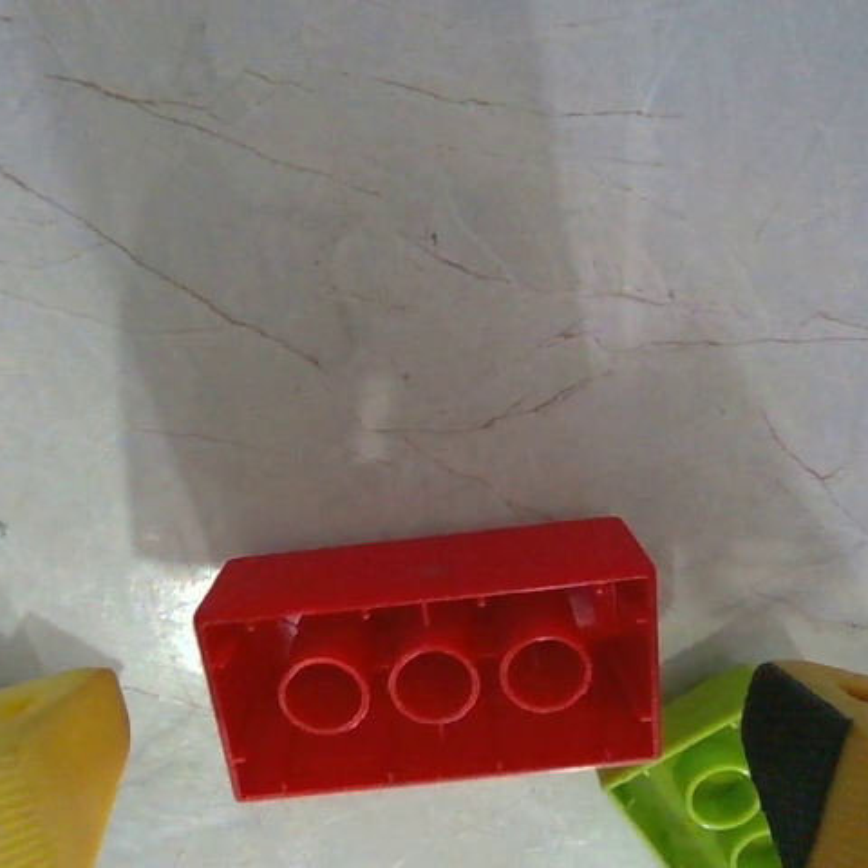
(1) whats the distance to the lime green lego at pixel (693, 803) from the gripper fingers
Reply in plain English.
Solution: About 0.057 meters from the lime green lego at pixel (693, 803).
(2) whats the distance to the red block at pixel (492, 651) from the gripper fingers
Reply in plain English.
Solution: About 0.015 meters from the red block at pixel (492, 651).
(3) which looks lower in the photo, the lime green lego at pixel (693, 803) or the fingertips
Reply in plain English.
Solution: In the photo, the lime green lego at pixel (693, 803) appears lower than the fingertips.
